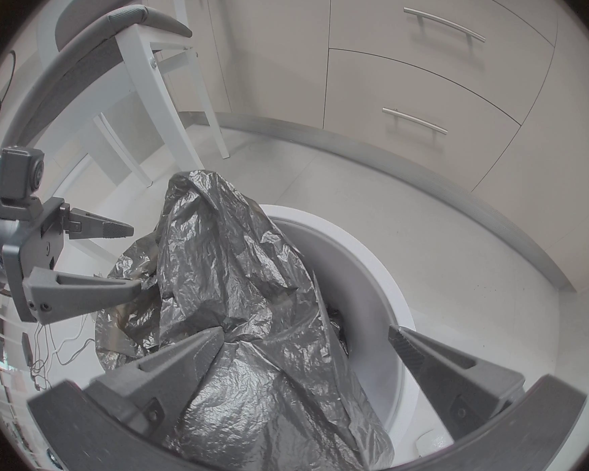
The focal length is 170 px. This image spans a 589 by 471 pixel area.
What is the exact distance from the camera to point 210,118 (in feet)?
1.50

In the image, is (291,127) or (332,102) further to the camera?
(291,127)

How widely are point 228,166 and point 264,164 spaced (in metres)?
0.13

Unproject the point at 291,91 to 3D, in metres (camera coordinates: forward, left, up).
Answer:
(0.413, 0.012, 0.408)

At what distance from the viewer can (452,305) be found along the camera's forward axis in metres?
0.30

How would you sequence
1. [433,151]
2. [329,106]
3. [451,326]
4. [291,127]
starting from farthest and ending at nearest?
[291,127]
[329,106]
[433,151]
[451,326]

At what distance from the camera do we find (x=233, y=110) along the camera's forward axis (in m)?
0.56

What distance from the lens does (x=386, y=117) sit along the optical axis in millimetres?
344

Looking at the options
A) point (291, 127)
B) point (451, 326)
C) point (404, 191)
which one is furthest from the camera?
point (291, 127)

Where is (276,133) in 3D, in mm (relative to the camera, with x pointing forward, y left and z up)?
(641, 73, 408)

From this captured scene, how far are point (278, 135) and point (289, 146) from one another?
89 mm

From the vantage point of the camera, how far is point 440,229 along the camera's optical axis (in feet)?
1.33

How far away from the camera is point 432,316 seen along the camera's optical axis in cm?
29.3

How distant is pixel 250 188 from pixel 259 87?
1.076 ft

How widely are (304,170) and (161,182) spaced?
540 millimetres

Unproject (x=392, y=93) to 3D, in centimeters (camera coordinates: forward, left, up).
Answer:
(29.2, -21.5, 32.2)

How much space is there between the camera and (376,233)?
0.41m

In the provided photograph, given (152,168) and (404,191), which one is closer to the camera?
(404,191)

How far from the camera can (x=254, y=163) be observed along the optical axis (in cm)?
56.7

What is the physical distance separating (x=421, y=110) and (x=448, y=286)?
419 millimetres

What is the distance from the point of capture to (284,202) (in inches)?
18.41

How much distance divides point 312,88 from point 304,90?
0.091 ft
